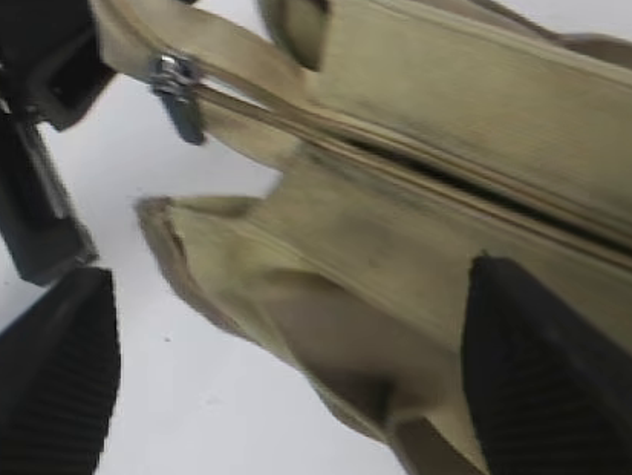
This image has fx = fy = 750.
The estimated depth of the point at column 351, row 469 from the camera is 37cm.
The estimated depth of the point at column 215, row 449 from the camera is 40cm.
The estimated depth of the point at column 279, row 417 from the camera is 39cm.
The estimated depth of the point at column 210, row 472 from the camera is 40cm.
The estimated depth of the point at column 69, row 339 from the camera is 10cm.
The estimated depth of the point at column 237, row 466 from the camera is 39cm.
